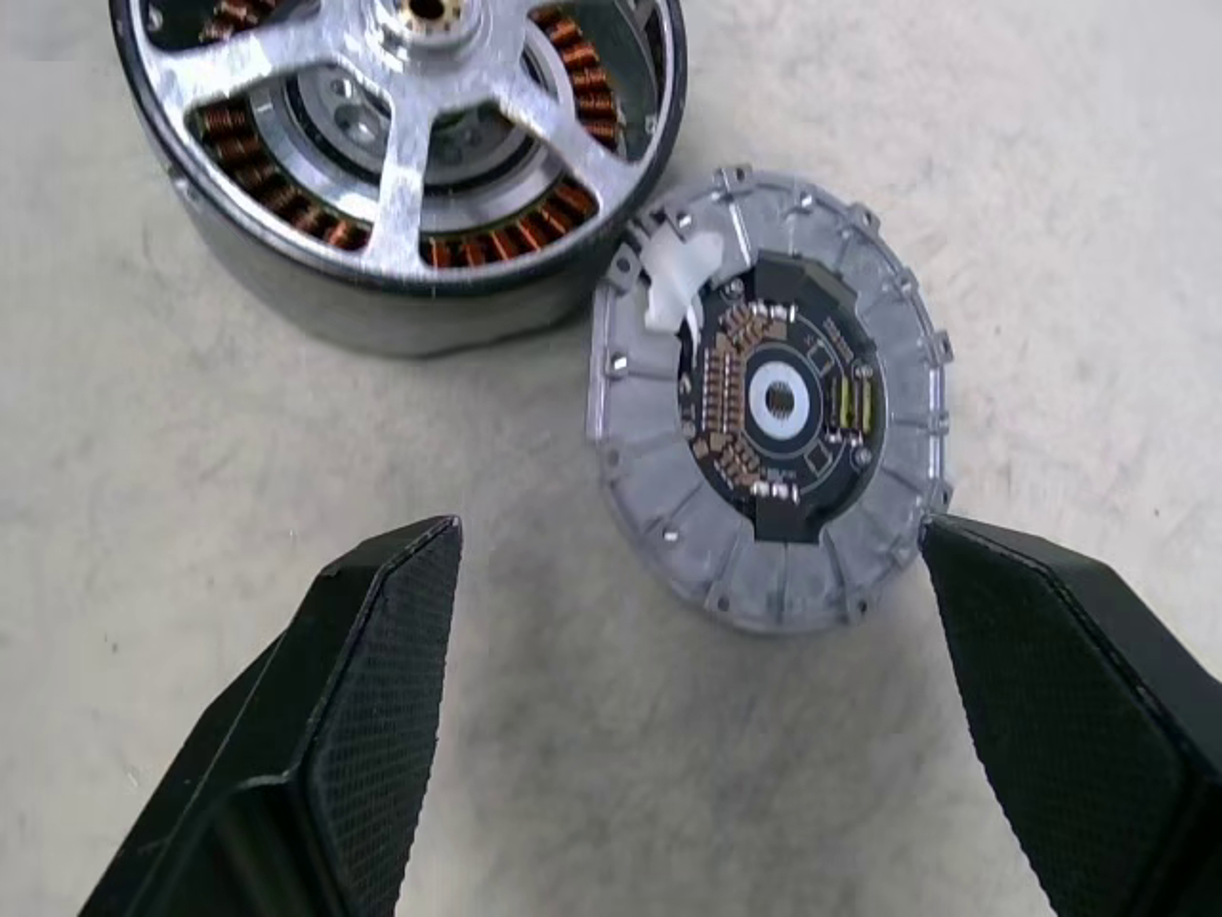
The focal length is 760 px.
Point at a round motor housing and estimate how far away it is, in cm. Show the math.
Pixel: (323, 285)
Edges: (172, 179), (657, 179)
Size in the image = 657 - 172 = 485 px
Actual size ~ 7.5 cm
Depth = focal length * actual size / size in the image = 760 * 7.5 / 485 = 11.8 cm
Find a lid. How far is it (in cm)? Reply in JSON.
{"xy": [774, 402], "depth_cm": 14.8}
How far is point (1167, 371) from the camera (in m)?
0.203
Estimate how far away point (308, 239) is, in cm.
10.8
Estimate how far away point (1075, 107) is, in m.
0.217
